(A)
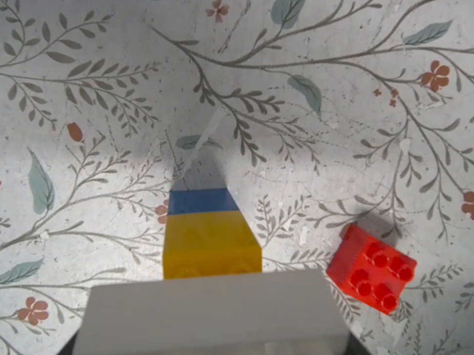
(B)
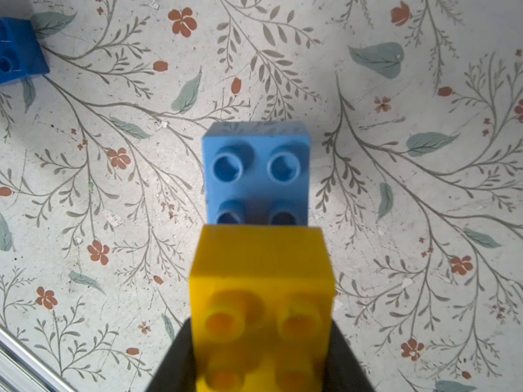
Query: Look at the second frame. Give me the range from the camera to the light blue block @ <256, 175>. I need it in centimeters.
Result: 9.0 centimeters
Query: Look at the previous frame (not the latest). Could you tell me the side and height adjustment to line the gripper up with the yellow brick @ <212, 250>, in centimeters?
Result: Right 0.1 centimeters, then up 0.8 centimeters
